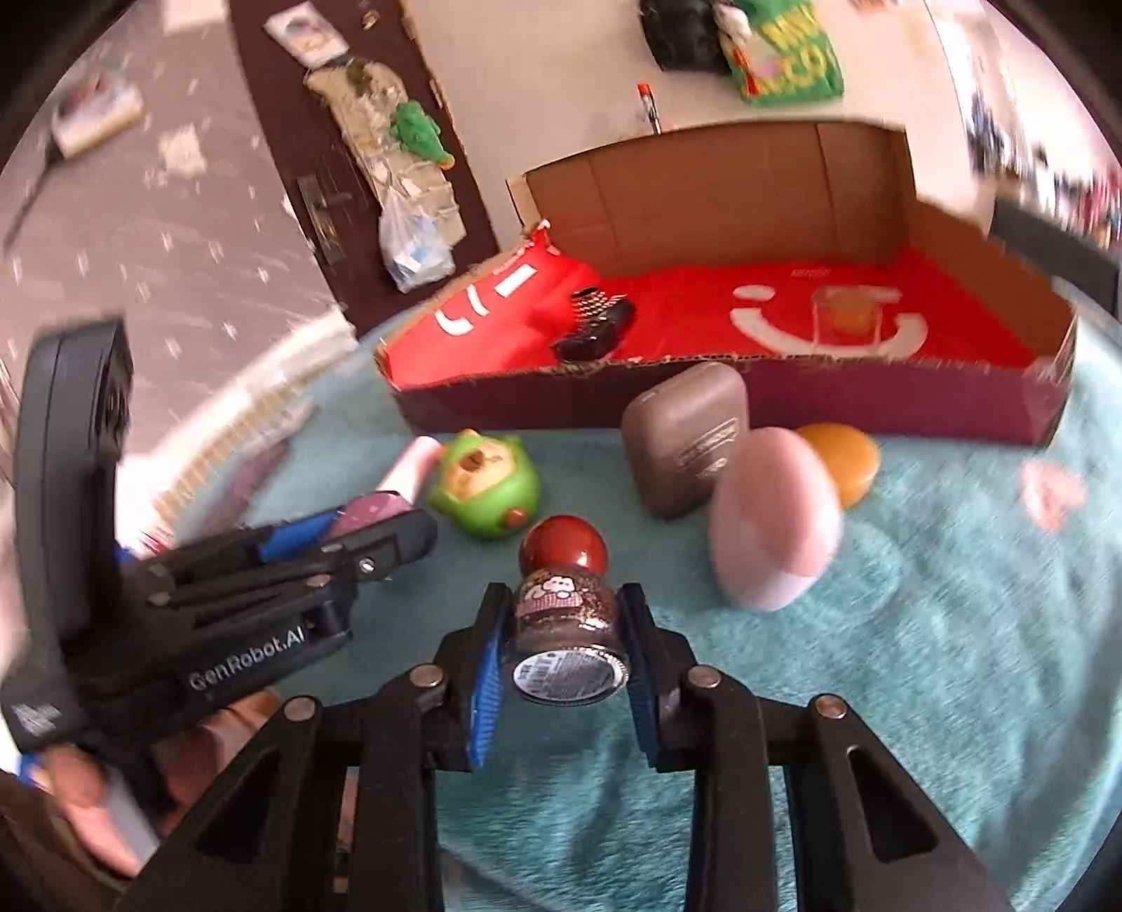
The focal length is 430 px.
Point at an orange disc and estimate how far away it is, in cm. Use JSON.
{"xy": [842, 460], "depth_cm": 12.3}
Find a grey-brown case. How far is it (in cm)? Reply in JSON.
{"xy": [684, 443], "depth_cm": 13.1}
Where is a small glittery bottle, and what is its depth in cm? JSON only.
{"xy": [562, 604], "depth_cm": 9.8}
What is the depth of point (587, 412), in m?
0.20
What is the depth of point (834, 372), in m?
0.13
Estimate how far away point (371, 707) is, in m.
0.07
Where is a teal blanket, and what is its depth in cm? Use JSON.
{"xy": [912, 667], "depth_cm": 8.1}
